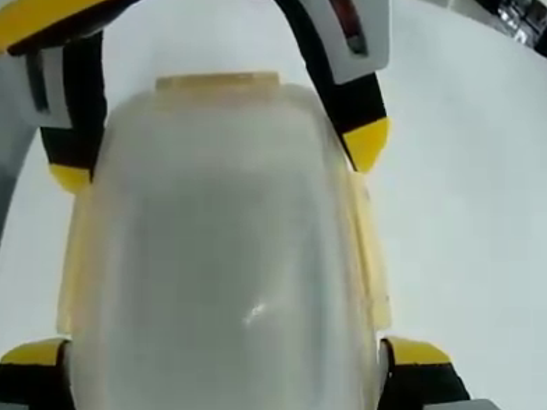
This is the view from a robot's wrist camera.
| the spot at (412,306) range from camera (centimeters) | 16.9 |
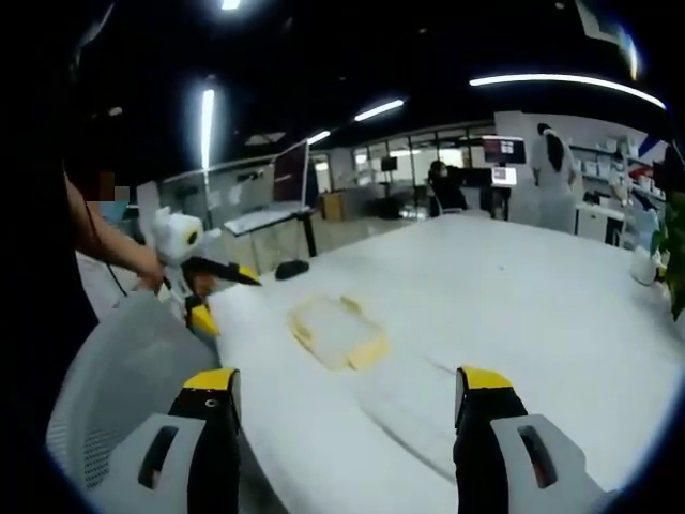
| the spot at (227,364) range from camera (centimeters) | 29.0 |
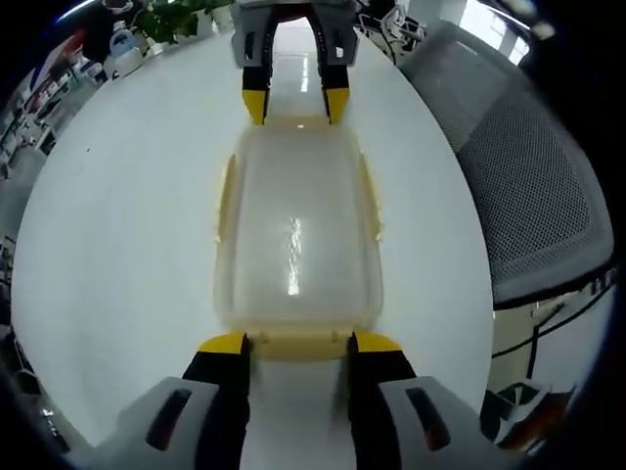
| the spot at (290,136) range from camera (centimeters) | 17.9 |
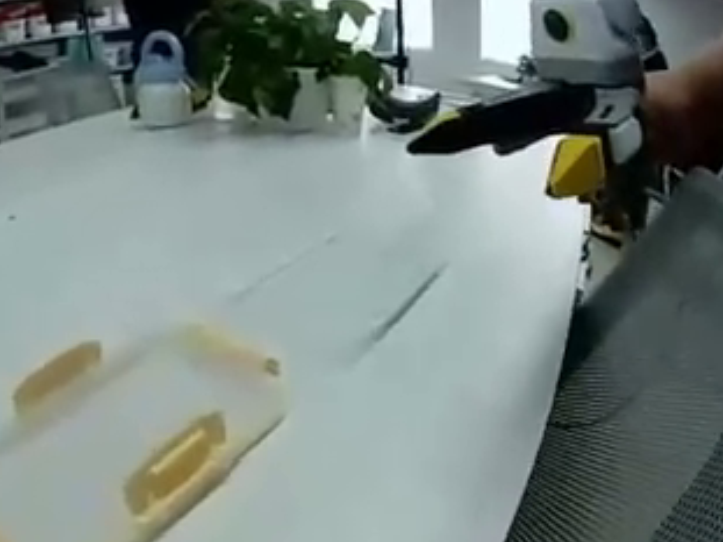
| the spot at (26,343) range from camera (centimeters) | 28.2 |
